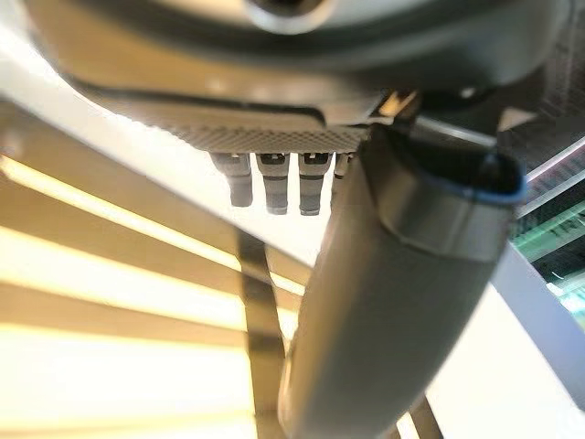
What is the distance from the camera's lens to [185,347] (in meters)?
0.16

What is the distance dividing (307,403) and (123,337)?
0.11 m

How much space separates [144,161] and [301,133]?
14.3cm

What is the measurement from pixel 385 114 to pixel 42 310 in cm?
15.4

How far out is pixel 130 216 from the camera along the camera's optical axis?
163 millimetres

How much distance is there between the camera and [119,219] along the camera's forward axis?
0.516ft

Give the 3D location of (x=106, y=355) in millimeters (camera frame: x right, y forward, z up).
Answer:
(-92, 131, -57)

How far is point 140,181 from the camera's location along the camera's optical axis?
17.7 centimetres

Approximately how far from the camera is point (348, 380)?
0.07 meters

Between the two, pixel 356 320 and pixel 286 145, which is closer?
pixel 356 320

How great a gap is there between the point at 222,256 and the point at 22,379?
0.385 feet

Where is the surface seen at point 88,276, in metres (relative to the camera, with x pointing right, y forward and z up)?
(-0.109, 0.142, -0.022)

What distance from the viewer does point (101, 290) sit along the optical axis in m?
0.14

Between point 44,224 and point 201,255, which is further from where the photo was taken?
point 201,255

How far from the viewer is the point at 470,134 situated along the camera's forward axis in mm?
52

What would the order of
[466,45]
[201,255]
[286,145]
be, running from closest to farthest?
[466,45] → [286,145] → [201,255]

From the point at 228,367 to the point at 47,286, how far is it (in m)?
0.10

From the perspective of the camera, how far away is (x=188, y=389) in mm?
154

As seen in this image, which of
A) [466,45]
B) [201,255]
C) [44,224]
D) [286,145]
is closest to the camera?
[466,45]

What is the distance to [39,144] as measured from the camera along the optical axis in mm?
146

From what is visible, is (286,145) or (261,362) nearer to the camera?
(286,145)

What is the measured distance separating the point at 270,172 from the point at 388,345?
103mm

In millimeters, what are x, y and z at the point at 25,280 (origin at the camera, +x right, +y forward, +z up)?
(-119, 119, -20)
